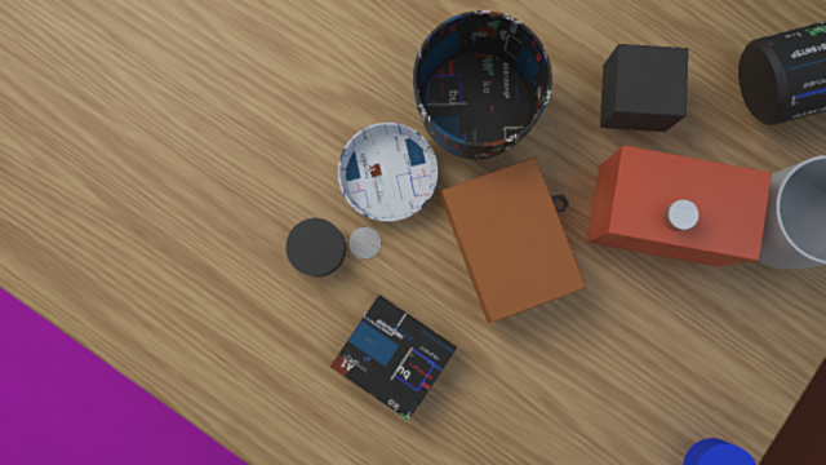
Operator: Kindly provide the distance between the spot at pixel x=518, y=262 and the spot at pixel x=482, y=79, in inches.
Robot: approximately 6.2 inches
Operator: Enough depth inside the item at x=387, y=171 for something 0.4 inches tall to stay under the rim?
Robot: yes
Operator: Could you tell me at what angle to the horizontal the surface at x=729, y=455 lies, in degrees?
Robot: approximately 0 deg
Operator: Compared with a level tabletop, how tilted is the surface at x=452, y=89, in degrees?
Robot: approximately 0 deg
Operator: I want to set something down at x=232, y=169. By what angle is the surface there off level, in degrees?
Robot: approximately 0 deg
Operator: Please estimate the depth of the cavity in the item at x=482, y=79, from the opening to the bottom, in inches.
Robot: approximately 2.8 inches
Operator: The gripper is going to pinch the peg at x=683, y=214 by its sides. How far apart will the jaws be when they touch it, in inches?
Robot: approximately 0.8 inches
